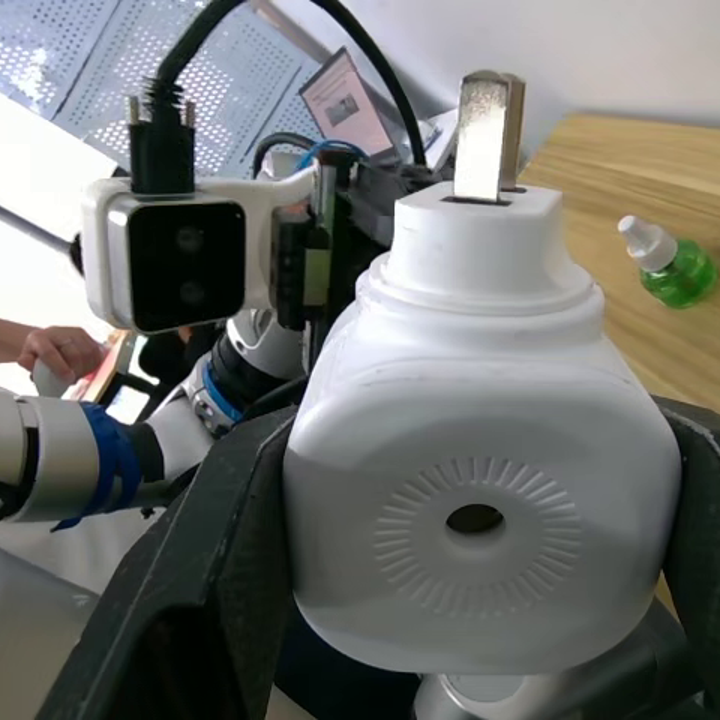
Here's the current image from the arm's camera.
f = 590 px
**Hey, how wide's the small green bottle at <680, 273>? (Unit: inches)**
About 1.5 in, judging by the image.

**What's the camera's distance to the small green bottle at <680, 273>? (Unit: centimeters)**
Its depth is about 39.4 cm.

